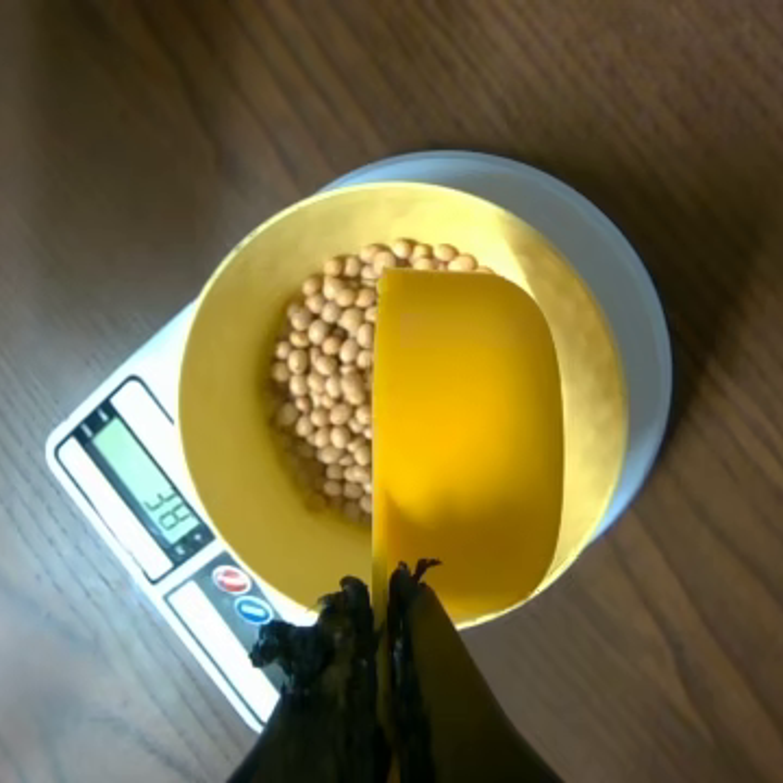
The longest visible dimension of the scoop at [468, 392] is 6.2 cm.
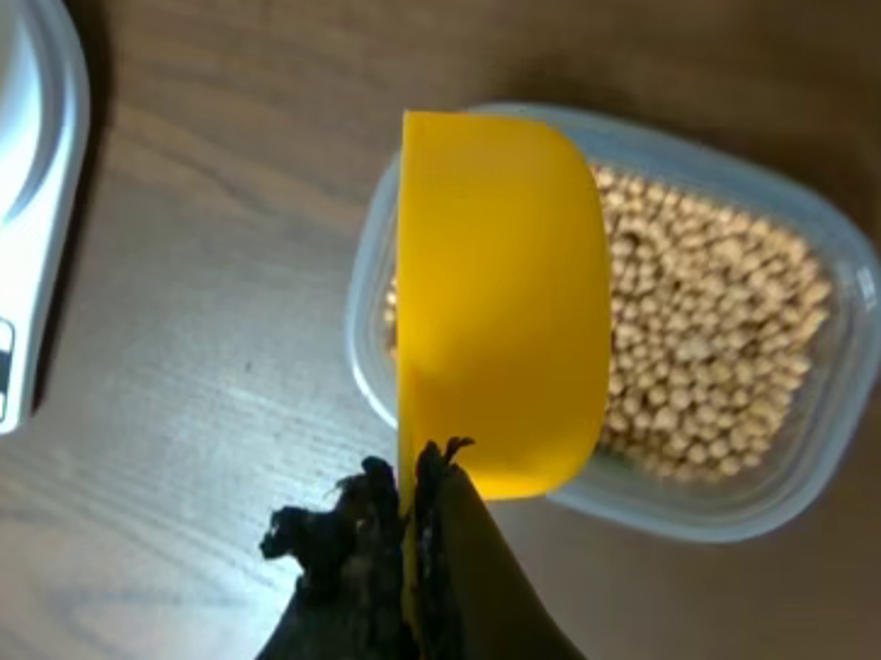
The longest visible dimension of the yellow scoop at [501, 241] is 6.1 cm.
